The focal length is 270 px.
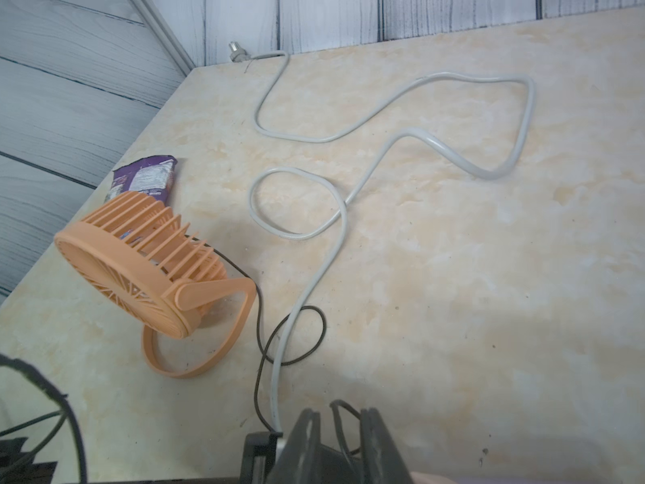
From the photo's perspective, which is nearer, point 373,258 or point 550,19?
point 373,258

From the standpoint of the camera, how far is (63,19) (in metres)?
0.545

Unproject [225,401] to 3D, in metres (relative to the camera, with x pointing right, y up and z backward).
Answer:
(-0.088, -0.136, -0.249)

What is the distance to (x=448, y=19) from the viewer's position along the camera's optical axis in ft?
1.342

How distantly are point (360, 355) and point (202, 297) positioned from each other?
0.139 m

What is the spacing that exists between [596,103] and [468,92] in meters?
0.124

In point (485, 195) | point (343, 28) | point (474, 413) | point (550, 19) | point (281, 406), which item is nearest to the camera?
point (474, 413)

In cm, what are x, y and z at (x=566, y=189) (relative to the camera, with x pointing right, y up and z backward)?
(22.0, 4.4, -23.2)

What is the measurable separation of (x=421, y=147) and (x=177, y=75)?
2.130 feet

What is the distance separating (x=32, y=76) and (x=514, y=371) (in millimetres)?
819

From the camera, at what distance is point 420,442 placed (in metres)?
0.185

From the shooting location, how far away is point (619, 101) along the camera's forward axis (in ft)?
0.836

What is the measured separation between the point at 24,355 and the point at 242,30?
24.22 inches

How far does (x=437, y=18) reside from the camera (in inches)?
16.37

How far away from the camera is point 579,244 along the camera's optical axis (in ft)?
0.682

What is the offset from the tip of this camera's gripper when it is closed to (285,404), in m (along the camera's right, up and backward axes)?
(-0.038, -0.076, -0.137)

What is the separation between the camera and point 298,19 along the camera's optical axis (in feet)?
1.677

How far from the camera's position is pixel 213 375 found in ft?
0.872

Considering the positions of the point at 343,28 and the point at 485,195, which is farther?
the point at 343,28

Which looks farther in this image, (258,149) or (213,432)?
(258,149)

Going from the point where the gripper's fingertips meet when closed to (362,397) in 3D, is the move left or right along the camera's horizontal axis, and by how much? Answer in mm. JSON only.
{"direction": "right", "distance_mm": 26}

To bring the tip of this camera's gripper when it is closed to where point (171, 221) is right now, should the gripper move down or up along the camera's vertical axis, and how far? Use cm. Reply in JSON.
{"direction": "up", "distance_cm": 6.9}

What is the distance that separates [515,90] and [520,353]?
0.278 m

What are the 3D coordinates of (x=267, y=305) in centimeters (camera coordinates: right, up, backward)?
(-5.6, -6.2, -28.2)

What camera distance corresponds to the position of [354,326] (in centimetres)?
24.1

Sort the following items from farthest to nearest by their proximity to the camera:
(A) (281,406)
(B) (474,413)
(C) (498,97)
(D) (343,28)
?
(D) (343,28) → (C) (498,97) → (A) (281,406) → (B) (474,413)

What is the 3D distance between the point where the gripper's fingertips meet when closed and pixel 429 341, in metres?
0.147
